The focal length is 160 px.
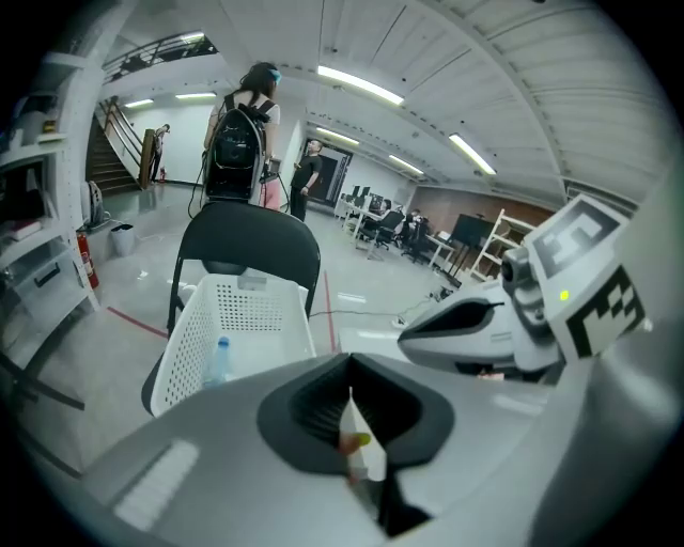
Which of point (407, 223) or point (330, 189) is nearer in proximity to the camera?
point (407, 223)

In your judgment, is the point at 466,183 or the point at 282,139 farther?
the point at 466,183

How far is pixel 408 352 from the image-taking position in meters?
0.145

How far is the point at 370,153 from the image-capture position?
4647mm

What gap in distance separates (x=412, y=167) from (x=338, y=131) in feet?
7.851

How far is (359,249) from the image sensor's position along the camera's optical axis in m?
3.226

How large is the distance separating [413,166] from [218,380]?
5.711 metres

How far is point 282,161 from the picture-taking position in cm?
311.6

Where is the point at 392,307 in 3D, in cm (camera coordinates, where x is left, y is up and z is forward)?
(-50.3, -37.9, 173.7)

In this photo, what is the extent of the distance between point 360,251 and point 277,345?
279.2 cm

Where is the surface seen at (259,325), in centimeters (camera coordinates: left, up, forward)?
(28.1, -16.7, 46.4)

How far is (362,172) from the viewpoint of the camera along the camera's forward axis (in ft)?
16.559

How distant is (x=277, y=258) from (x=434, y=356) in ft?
1.439

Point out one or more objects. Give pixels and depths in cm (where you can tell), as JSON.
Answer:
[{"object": "basket", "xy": [241, 321], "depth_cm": 43.2}, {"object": "backpack", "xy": [244, 139]}]

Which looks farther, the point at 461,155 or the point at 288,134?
the point at 288,134

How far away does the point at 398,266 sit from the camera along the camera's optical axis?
312.6 cm

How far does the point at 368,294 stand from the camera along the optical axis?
1806mm

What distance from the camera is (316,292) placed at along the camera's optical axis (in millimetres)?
1519
